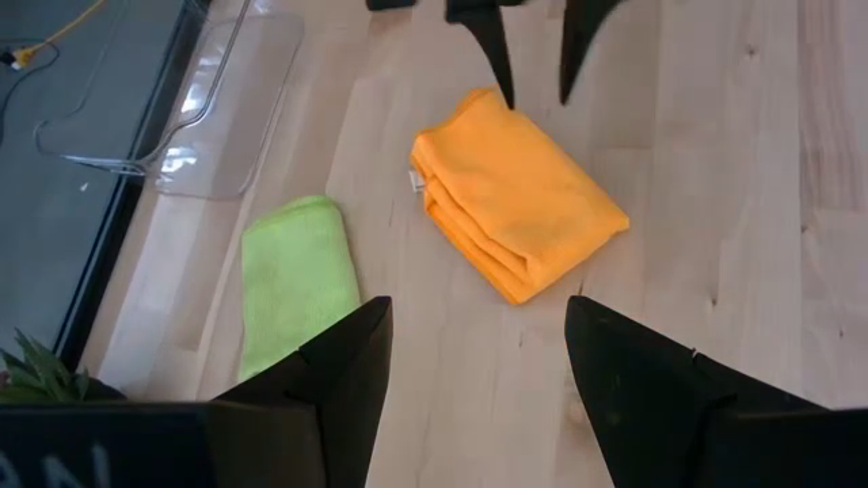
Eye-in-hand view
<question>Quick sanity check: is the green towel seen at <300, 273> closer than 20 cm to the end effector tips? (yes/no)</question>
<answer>no</answer>
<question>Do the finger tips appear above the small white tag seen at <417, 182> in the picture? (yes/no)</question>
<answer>no</answer>
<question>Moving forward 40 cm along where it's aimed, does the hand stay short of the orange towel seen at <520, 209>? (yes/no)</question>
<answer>no</answer>
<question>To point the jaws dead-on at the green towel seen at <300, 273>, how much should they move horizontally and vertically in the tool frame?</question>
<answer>13.0 cm to the left, 9.4 cm down</answer>
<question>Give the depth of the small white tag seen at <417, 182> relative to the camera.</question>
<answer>38.8 cm</answer>
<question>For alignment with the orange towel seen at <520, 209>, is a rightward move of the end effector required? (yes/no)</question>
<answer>yes</answer>
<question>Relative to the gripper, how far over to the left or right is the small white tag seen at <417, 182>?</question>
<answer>3.0 cm to the left</answer>
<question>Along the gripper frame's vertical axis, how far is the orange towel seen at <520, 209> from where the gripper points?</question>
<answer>2.9 cm down</answer>
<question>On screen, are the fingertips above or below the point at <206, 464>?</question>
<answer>above</answer>
